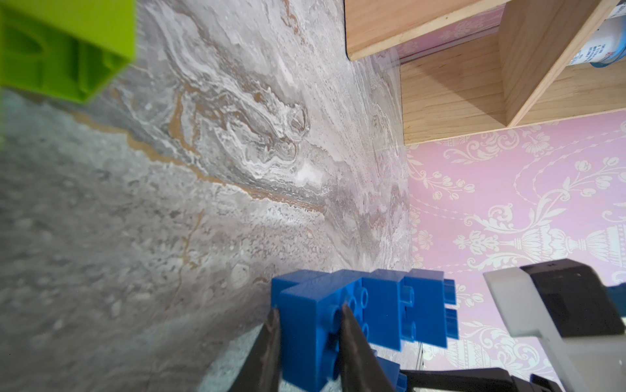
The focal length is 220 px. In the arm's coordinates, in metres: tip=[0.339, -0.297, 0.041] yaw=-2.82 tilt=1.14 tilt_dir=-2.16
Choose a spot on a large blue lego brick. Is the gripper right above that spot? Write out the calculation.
Large blue lego brick: pixel (435, 319)
Going straight down, the gripper lands at: (260, 304)
Offset right in the image ≈ 0.052 m
Offset up in the image ≈ -0.010 m
Image right, in the arm's axes = (cos(yaw), sin(yaw)) = (cos(-2.82), sin(-2.82)) = (-0.949, -0.316)
Image up, in the arm's axes = (-sin(yaw), cos(yaw)) = (0.316, -0.949)
Move = offset right * image right + offset up * image up = 0.052 * (-0.949, -0.316) + (-0.010) * (0.316, -0.949) = (-0.053, -0.007) m
Goal = tip + move = (0.339, -0.297) + (-0.053, -0.007) = (0.286, -0.304) m
Length of the move = sqrt((-0.053)^2 + (-0.007)^2) = 0.053 m
Lined up (within 0.02 m)? 0.053 >= 0.02, so no
